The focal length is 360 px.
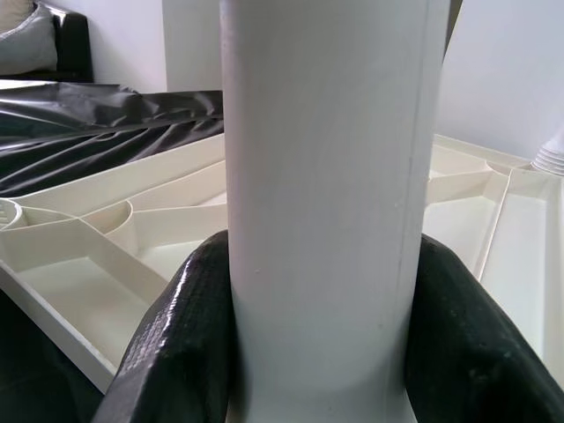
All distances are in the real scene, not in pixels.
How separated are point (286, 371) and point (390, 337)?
0.020 meters

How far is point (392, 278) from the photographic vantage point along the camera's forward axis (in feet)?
0.204

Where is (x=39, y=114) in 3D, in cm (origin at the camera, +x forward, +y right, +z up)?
(48.5, -33.4, 12.9)

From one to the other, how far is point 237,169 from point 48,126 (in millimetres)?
512

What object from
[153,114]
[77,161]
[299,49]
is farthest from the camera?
[153,114]

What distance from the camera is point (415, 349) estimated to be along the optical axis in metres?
0.065

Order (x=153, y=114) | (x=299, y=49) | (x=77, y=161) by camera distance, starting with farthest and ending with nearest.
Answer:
1. (x=153, y=114)
2. (x=77, y=161)
3. (x=299, y=49)

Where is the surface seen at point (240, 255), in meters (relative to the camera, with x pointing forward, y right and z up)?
(0.064, -0.007, -0.009)

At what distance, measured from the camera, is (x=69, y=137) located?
440 mm

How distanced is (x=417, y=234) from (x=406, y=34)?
3.3cm

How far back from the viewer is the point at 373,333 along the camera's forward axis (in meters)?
0.063

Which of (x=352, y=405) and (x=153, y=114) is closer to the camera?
(x=352, y=405)

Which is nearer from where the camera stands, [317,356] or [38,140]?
[317,356]

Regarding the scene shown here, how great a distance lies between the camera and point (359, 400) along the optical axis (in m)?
0.066

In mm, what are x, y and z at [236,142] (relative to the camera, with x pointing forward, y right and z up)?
(61, -8, 11)

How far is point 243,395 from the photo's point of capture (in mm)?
69

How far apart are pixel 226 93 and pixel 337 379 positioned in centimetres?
5.5

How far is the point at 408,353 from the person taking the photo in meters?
0.068

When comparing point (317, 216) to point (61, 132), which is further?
point (61, 132)

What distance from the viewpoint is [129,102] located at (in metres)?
0.578

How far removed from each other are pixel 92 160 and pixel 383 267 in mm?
393

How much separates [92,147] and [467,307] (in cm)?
44.7

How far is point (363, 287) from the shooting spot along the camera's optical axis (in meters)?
0.061
